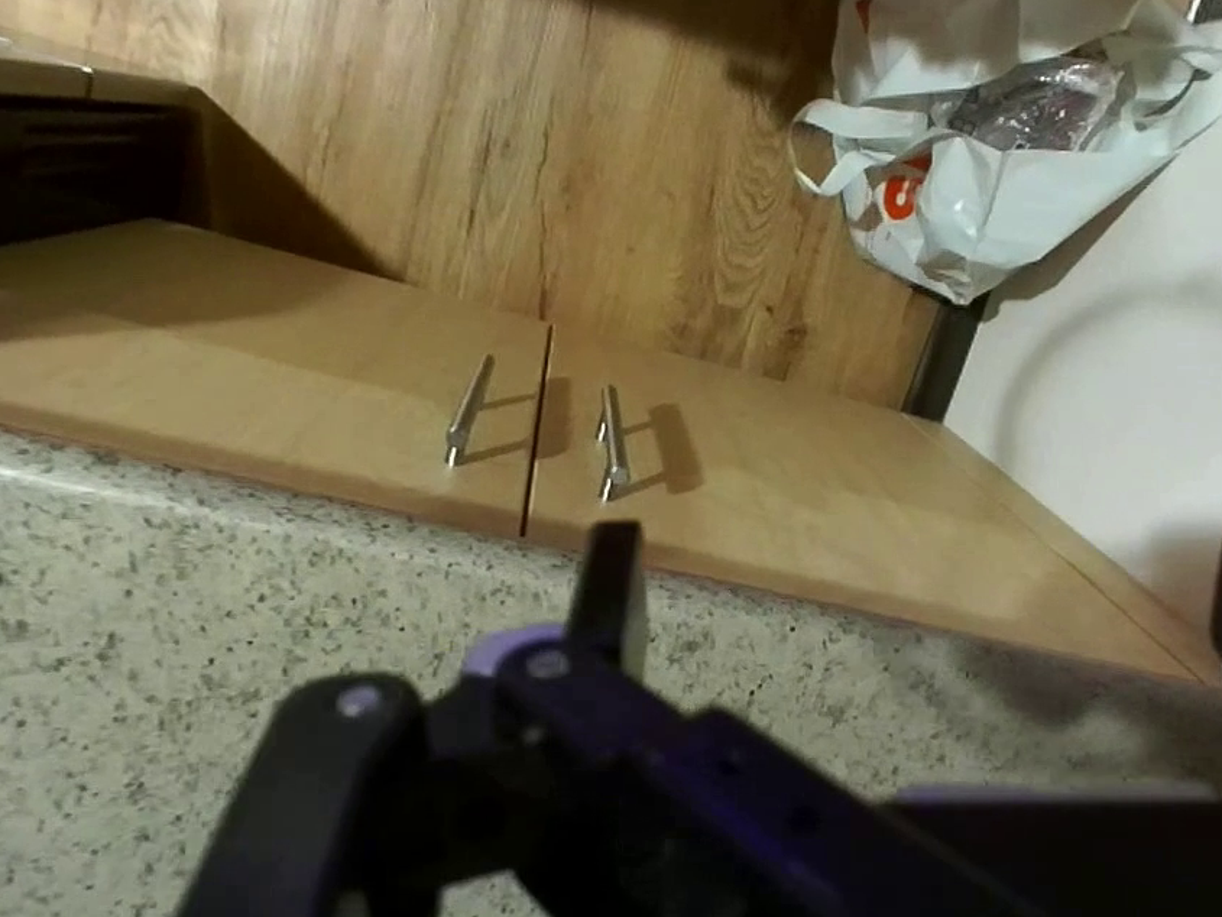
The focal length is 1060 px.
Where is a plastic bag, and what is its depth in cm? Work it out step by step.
Pixel: (1010, 226)
Edges: (833, 45), (1146, 180)
Apparent span = sqrt((1146 - 833)**2 + (180 - 45)**2) = 341 px
Actual span ~ 31.8 cm
Depth = focal length * actual span / apparent span = 1060 * 31.8 / 341 = 98.9 cm
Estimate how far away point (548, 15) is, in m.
1.150
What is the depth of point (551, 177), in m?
1.199
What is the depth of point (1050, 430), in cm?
102.0
